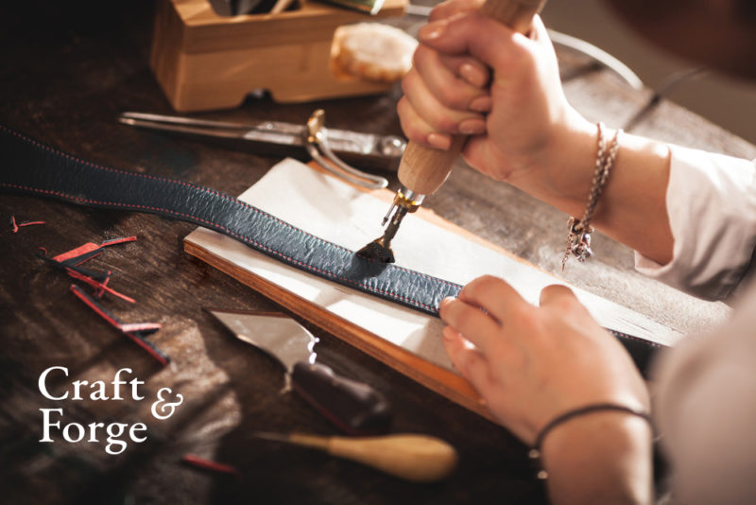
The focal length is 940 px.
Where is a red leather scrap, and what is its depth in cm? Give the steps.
Location: (127, 328)
Edges: (71, 287), (170, 359)
Size in the image = √((170 − 71)² + (359 − 287)²) = 122 px
Real size ≈ 7.4 cm
Distance from the camera = focal length × real size ÷ size in the image = 940 × 7.4 ÷ 122 = 57.0 cm
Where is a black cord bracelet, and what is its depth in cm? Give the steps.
Location: (569, 416)
Edges: (527, 453), (643, 410)
Size in the image = √((643 − 527)² + (453 − 410)²) = 124 px
Real size ≈ 6.8 cm
Distance from the camera = focal length × real size ÷ size in the image = 940 × 6.8 ÷ 124 = 51.5 cm
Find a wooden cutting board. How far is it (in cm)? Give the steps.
Location: (411, 250)
Edges: (196, 231), (672, 340)
Size in the image = √((672 − 196)² + (340 − 231)²) = 488 px
Real size ≈ 33.6 cm
Distance from the camera = focal length × real size ÷ size in the image = 940 × 33.6 ÷ 488 = 64.7 cm
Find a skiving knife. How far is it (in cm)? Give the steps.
Location: (310, 374)
Edges: (208, 309), (386, 430)
Size in the image = √((386 − 208)² + (430 − 309)²) = 215 px
Real size ≈ 12.7 cm
Distance from the camera = focal length × real size ÷ size in the image = 940 × 12.7 ÷ 215 = 55.5 cm
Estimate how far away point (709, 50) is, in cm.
45.1
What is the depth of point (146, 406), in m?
0.538
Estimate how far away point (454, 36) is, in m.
0.567
